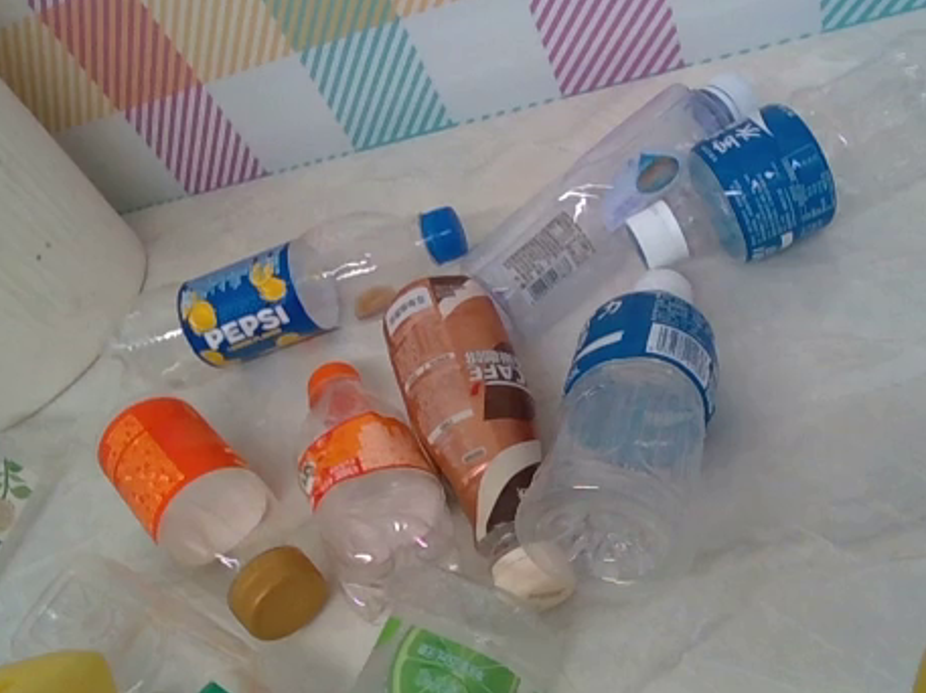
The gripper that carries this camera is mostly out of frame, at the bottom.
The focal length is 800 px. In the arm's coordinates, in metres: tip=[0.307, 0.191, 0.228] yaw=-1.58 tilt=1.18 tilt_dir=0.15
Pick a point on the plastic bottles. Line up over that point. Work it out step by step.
Plastic bottles: pixel (448, 396)
Where the gripper would land: below the picture
Offset right in the picture ≈ -0.088 m
Offset up in the picture ≈ 0.190 m
Picture right, in the arm's axes = (cos(yaw), sin(yaw)) = (cos(-1.58), sin(-1.58)) = (-0.009, -1.000)
Picture up, in the arm's axes = (-sin(yaw), cos(yaw)) = (1.000, -0.009)
Move = offset right × picture right + offset up × picture up = -0.088 × (-0.009, -1.000) + 0.190 × (1.000, -0.009) = (0.191, 0.086) m
New position = tip + move = (0.307, 0.191) + (0.191, 0.086) = (0.498, 0.277) m
Length of the move = √(0.191² + 0.086²) = 0.209 m
Lined up before moving (within 0.02 m)? 0.209 ≥ 0.02, so no
